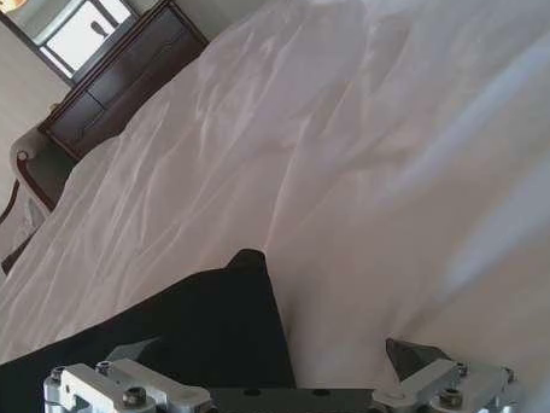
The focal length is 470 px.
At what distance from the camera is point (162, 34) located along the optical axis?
2879 millimetres

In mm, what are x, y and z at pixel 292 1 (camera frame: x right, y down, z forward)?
(36, -437, 1046)

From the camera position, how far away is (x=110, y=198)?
0.786m

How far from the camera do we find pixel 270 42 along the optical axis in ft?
2.687

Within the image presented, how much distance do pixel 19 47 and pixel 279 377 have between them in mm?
3646

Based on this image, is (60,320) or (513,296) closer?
(513,296)

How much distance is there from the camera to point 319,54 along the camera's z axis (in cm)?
57.1

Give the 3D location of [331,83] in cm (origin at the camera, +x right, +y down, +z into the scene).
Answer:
(5.5, -12.1, 48.2)

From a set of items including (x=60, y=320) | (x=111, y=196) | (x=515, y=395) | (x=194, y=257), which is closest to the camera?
(x=515, y=395)

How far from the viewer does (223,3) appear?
3327 mm

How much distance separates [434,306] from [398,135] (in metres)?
0.146

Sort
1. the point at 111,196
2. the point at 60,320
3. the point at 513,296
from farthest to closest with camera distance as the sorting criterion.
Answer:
the point at 111,196
the point at 60,320
the point at 513,296

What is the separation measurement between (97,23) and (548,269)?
3526 mm

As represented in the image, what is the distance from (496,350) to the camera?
0.582 feet

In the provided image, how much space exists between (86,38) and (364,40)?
3198mm

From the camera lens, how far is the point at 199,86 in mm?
1045

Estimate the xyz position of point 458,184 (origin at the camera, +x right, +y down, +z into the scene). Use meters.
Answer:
(0.095, -0.011, 0.250)

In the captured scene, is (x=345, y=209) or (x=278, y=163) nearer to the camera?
(x=345, y=209)

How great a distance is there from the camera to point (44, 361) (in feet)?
0.874

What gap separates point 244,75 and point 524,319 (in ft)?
2.116

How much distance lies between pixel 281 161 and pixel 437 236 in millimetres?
204

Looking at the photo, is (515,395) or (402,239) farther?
(402,239)

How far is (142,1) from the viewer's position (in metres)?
3.242
